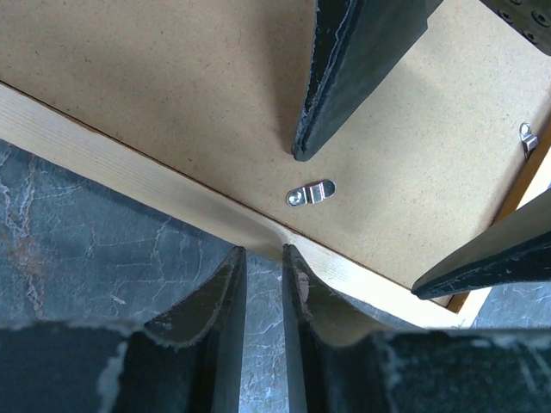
how far from the brown backing board @ (176, 73) are the gripper tips right now
Report lengths in inches. A rough figure will do. Write numbers in words.
Three inches.

is it lined up with the small metal clip @ (313, 193) within 0.49 inches or not
Write 1 for yes and 0 for no.
0

From the tips of the fingers, how far forward along the approach axis is the small metal clip @ (313, 193) in inches? A rough figure will do. Write numbers in words.
One inch.

